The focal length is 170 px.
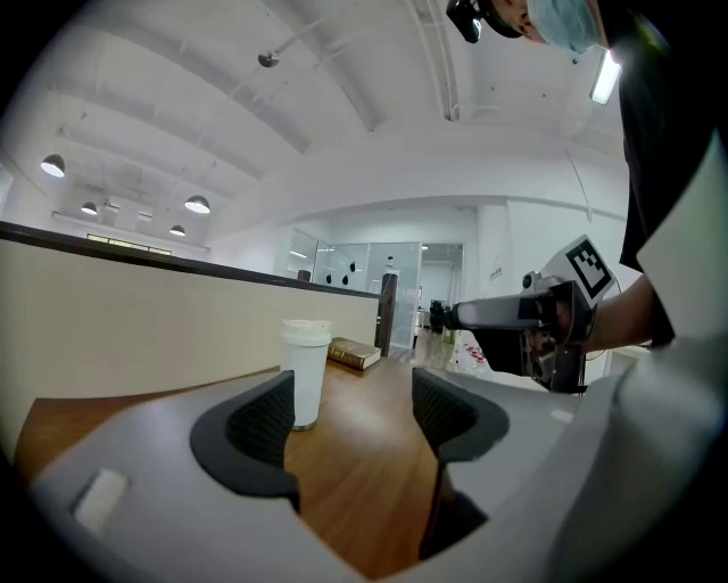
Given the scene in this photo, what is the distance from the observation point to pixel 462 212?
3.24 meters

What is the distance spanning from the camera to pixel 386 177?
1974 mm

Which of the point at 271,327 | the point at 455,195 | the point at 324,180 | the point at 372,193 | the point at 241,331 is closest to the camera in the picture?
the point at 241,331

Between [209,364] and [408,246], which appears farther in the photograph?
[408,246]

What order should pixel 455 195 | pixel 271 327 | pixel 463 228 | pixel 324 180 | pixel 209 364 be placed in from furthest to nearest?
1. pixel 463 228
2. pixel 324 180
3. pixel 455 195
4. pixel 271 327
5. pixel 209 364

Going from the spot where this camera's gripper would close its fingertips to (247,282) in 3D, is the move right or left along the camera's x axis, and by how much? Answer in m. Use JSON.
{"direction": "left", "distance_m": 0.308}

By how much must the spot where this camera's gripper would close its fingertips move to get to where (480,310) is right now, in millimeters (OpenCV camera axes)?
(90, -36, 14)

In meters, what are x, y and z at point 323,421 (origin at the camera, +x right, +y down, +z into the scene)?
(-0.071, 0.252, 0.274)

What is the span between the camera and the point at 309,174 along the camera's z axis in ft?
8.60

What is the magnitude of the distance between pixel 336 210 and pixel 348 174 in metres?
0.58

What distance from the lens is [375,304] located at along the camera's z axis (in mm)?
1273

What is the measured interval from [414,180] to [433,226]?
1974 millimetres

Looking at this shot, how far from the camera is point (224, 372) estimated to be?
341mm

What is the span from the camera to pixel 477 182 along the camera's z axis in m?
1.48

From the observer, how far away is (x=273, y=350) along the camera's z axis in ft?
1.59

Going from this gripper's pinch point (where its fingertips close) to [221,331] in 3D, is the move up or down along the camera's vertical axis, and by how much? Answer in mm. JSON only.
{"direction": "down", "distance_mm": 50}

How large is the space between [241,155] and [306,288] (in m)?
4.09

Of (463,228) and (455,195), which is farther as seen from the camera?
(463,228)

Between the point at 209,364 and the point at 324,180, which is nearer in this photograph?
the point at 209,364

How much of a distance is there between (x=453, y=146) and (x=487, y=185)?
71.2cm

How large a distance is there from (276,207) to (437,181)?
2827mm

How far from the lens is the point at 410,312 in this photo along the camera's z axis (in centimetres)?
364.9

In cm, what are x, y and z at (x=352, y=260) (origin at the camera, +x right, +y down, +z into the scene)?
(-24.2, -75.6, 441.2)

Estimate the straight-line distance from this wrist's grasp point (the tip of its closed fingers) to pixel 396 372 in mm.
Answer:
512

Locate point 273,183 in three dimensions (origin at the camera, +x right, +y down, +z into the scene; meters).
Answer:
(-1.892, -2.275, 3.126)

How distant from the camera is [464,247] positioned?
3.20 meters

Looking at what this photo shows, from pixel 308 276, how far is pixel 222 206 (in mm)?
4327
